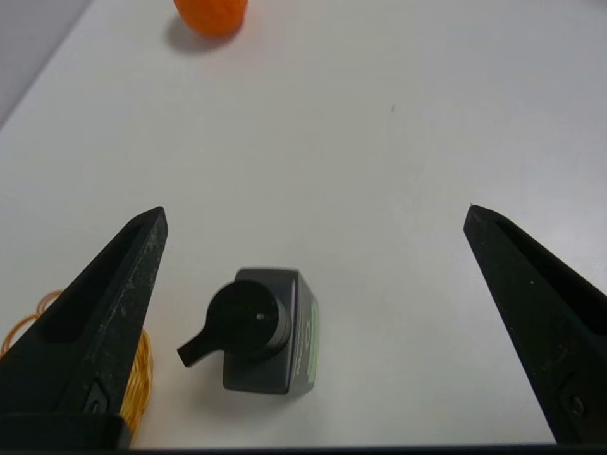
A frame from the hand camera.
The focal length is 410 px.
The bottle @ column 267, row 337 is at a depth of 16.0 cm.
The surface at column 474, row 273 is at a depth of 29.3 cm.
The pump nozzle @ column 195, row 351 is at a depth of 16.3 cm.
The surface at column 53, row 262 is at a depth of 35.3 cm.
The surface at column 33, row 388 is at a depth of 6.3 cm.
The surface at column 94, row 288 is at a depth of 8.6 cm.
